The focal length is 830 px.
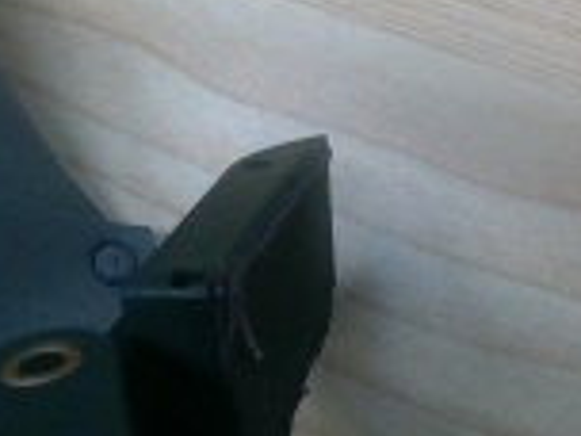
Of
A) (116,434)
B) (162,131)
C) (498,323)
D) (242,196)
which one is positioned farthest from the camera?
(162,131)

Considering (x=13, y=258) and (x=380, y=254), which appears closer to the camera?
(x=13, y=258)

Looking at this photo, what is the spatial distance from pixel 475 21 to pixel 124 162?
0.06 m

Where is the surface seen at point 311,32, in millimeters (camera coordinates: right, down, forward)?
(4, -29, 132)

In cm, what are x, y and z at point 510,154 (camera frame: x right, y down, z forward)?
(3.1, -0.9, 11.6)

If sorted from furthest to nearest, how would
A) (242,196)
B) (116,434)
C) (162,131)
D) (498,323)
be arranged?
(162,131) > (498,323) > (242,196) > (116,434)

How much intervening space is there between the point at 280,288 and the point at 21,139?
0.205 feet

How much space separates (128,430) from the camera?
0.197 feet

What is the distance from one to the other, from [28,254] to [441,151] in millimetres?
55

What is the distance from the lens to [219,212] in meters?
0.08

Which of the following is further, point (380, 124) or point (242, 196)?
point (380, 124)

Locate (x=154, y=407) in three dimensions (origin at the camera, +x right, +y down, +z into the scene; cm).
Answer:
(-1.0, 1.5, 7.1)

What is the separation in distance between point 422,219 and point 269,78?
3.4 centimetres

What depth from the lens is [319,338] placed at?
104 millimetres

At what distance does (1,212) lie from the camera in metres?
0.09

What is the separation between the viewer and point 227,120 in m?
0.13

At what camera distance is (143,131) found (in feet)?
0.43

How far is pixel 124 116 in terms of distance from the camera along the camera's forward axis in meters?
0.13

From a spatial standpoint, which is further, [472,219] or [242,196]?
[472,219]

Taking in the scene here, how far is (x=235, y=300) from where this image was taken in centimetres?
6.9

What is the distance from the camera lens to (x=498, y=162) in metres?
0.12

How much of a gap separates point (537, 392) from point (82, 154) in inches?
2.89
